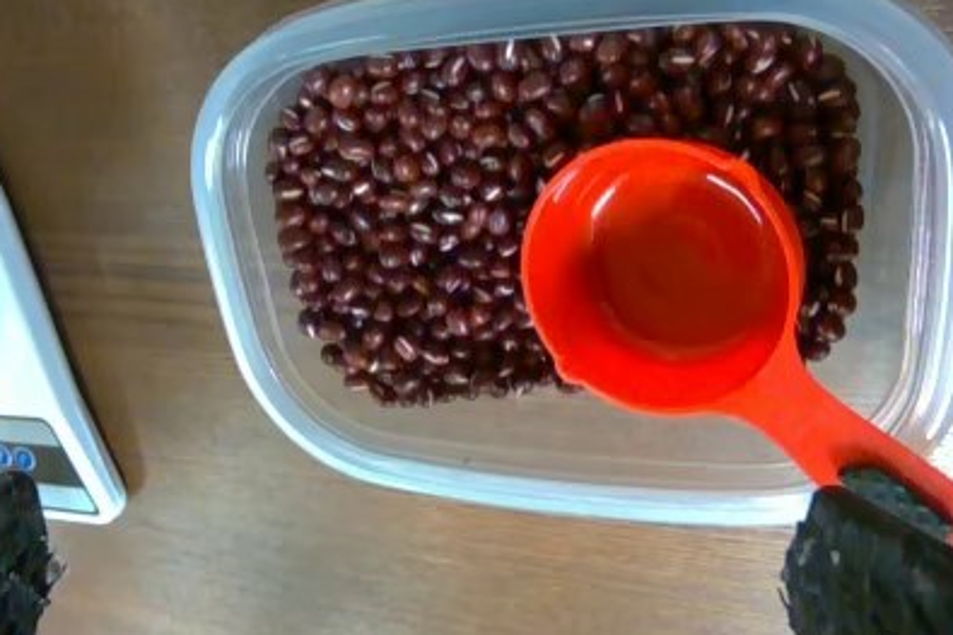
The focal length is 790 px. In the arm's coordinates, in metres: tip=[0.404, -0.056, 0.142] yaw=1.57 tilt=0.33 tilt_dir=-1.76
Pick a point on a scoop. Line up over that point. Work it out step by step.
Scoop: at (664, 259)
Going straight down, the gripper lands at: (566, 241)
Gap right in the picture ≈ 0.022 m
Gap up in the picture ≈ -0.004 m
Picture right, in the arm's axes = (cos(yaw), sin(yaw)) = (cos(1.57), sin(1.57)) = (0.001, 1.000)
Picture up, in the arm's axes = (-sin(yaw), cos(yaw)) = (-1.000, 0.001)
Move = gap right × picture right + gap up × picture up = 0.022 × (0.001, 1.000) + (-0.004) × (-1.000, 0.001) = (0.004, 0.022) m
New position = tip + move = (0.404, -0.056) + (0.004, 0.022) = (0.408, -0.034) m
Length of the move = √(0.004² + 0.022²) = 0.022 m
Lined up to begin with (within 0.02 m)? 0.022 ≥ 0.02, so no
